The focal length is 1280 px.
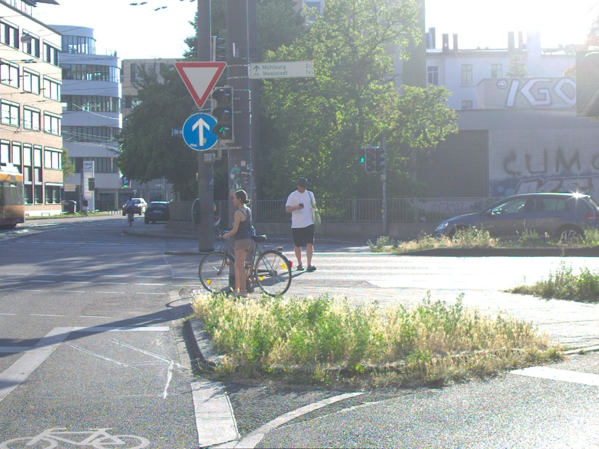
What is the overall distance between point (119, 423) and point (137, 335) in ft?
18.3

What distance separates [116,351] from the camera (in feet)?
40.5

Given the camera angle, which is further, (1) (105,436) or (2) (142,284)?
(2) (142,284)

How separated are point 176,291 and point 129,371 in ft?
30.4

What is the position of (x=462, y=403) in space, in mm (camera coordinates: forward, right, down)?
(9114, 1154, 1262)

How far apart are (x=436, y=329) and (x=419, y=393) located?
2327 mm

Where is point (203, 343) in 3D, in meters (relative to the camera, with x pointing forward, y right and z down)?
(12.57, -0.94, 1.16)

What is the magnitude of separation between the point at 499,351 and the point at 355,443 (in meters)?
4.03

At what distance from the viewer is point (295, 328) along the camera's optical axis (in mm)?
11957

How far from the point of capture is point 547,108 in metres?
56.3

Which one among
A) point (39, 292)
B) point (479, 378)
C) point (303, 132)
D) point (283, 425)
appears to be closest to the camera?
point (283, 425)

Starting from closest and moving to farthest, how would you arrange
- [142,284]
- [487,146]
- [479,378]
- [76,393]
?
[76,393] < [479,378] < [142,284] < [487,146]

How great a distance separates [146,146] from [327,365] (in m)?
46.2

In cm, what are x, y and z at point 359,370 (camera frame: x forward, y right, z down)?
(1028, 49, 116)

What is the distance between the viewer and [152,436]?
25.7 feet

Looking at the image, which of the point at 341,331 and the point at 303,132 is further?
the point at 303,132

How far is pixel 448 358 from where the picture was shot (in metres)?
10.7

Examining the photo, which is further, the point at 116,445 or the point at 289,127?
the point at 289,127

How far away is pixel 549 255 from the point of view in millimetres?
27722

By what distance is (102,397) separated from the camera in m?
9.34

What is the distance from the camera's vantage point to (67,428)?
26.4ft

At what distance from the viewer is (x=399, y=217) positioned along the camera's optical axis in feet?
151

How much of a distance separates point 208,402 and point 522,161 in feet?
154
